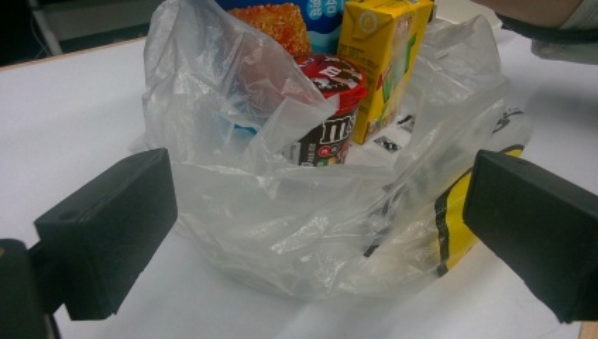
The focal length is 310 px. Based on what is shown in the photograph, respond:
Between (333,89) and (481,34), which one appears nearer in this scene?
(333,89)

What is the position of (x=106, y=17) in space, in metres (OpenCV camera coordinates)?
(-0.921, -0.727, 1.452)

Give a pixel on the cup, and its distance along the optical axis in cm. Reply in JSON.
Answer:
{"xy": [339, 126], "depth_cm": 20.6}

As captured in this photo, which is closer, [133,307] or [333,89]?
[133,307]

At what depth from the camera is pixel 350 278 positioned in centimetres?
15.2

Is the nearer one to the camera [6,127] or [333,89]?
[333,89]

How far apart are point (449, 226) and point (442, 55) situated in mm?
202

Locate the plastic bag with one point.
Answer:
[282, 233]

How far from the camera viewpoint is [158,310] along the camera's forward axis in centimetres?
15.6

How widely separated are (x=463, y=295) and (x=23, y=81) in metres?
0.432

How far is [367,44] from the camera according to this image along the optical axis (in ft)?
0.728

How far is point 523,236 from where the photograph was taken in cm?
6.3

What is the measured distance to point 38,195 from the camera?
20.4cm

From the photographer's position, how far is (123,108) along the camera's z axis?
289 mm

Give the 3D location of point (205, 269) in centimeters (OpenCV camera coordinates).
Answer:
(-5.4, 5.7, 17.5)

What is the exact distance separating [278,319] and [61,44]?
68.28 inches

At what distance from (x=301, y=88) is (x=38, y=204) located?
0.622 ft

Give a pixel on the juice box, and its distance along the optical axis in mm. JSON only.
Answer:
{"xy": [384, 57], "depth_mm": 220}

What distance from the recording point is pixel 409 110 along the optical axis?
0.311 meters

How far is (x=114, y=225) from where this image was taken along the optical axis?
6.4 centimetres
